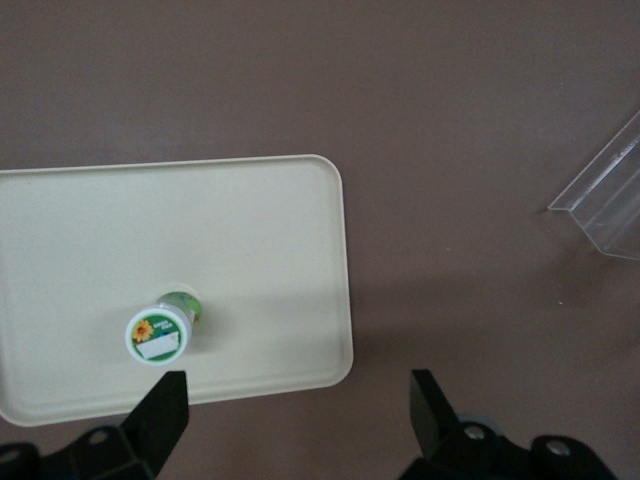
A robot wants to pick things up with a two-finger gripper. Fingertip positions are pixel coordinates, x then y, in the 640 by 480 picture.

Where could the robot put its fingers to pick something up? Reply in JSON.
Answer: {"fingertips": [[134, 302], [195, 350]]}

